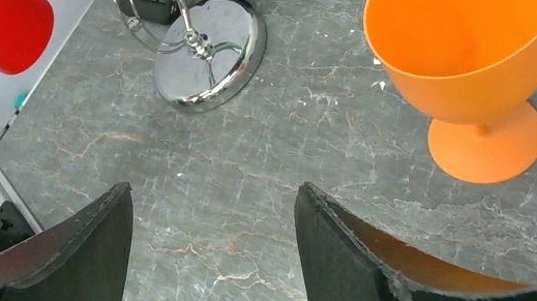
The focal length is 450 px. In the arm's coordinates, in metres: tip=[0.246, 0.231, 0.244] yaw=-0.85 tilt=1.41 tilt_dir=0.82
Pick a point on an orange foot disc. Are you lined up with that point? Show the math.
Orange foot disc: pixel (483, 158)
Where the gripper would land if lowered vertically: (386, 293)
Offset right in the picture ≈ 0.084 m
Offset up in the picture ≈ 0.085 m
Picture right, in the arm's axes = (cos(yaw), sin(yaw)) = (cos(-0.85), sin(-0.85)) = (0.660, -0.751)
Picture up, in the arm's axes = (-sin(yaw), cos(yaw)) = (0.751, 0.660)
Move = offset right × picture right + offset up × picture up = 0.084 × (0.660, -0.751) + 0.085 × (0.751, 0.660) = (0.119, -0.007) m
Target = tip + move = (0.246, 0.231) + (0.119, -0.007) = (0.365, 0.224) m
Distance to move = √(0.119² + (-0.007)²) = 0.119 m
Lined up (within 0.02 m)? 0.119 ≥ 0.02, so no
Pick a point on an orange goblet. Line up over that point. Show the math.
Orange goblet: pixel (463, 11)
Where the gripper would land if lowered vertically: (386, 293)
Offset right in the picture ≈ 0.093 m
Offset up in the picture ≈ 0.125 m
Picture right, in the arm's axes = (cos(yaw), sin(yaw)) = (cos(-0.85), sin(-0.85)) = (0.660, -0.751)
Picture up, in the arm's axes = (-sin(yaw), cos(yaw)) = (0.751, 0.660)
Move = offset right × picture right + offset up × picture up = 0.093 × (0.660, -0.751) + 0.125 × (0.751, 0.660) = (0.155, 0.013) m
Target = tip + move = (0.246, 0.231) + (0.155, 0.013) = (0.401, 0.244) m
Distance to move = √(0.155² + 0.013²) = 0.156 m
Already lined up (within 0.02 m)? 0.156 ≥ 0.02, so no
